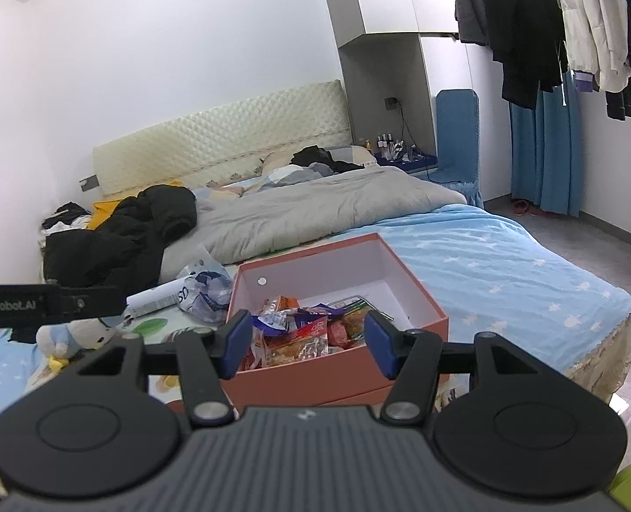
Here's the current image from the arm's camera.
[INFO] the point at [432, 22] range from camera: 152.0 cm
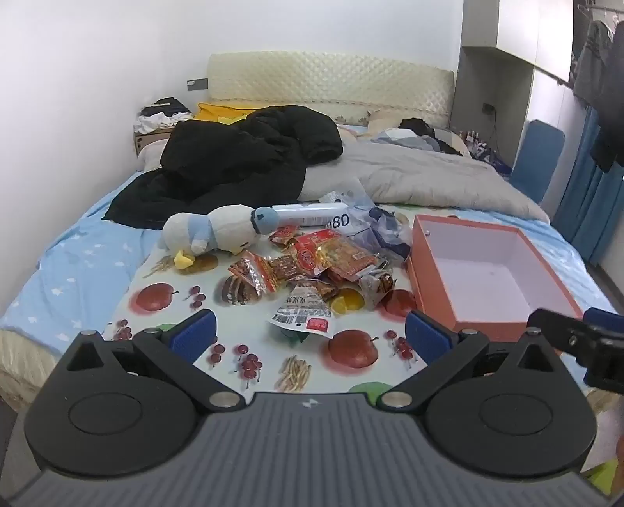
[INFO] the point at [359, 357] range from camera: 44.9 cm
